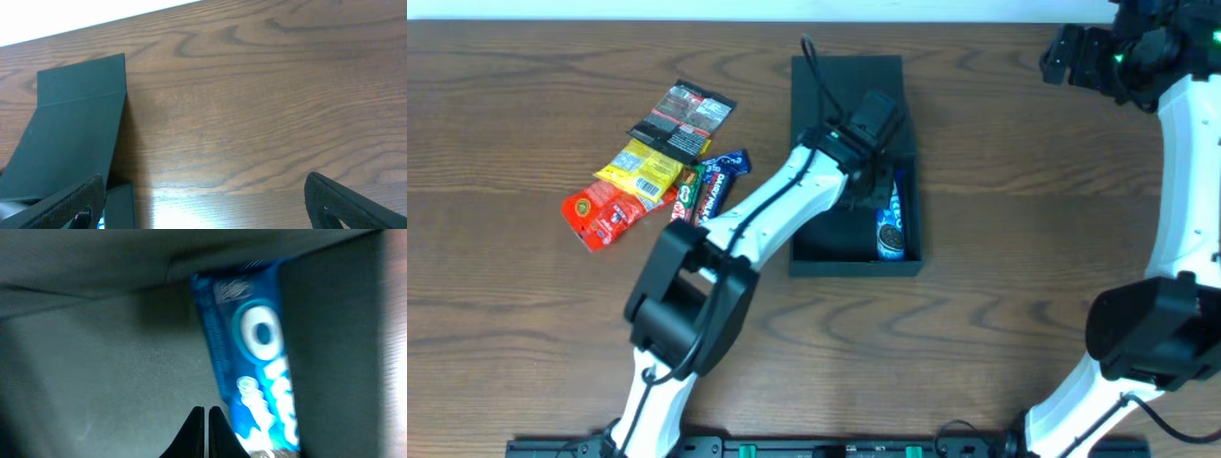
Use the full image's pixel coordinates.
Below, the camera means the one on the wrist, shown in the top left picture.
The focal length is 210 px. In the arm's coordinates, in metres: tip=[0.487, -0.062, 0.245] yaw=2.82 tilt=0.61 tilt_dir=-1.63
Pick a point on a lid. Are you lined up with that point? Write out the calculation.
Lid: at (70, 127)
Going straight down, the gripper lands at: (229, 158)
Offset right in the image ≈ -0.281 m
Offset up in the image ≈ 0.050 m
Image right, in the arm's axes = (cos(yaw), sin(yaw)) = (cos(2.82), sin(2.82)) = (-0.949, 0.316)
Image up, in the arm's axes = (-sin(yaw), cos(yaw)) = (-0.316, -0.949)
Move = offset right × image right + offset up × image up = -0.281 × (-0.949, 0.316) + 0.050 × (-0.316, -0.949) = (0.251, -0.136) m
Goal = tip + move = (0.487, -0.062) + (0.251, -0.136) = (0.738, -0.198) m
Distance to move = √(0.251² + (-0.136)²) = 0.285 m
Lined up (within 0.02 m)? 0.285 ≥ 0.02, so no
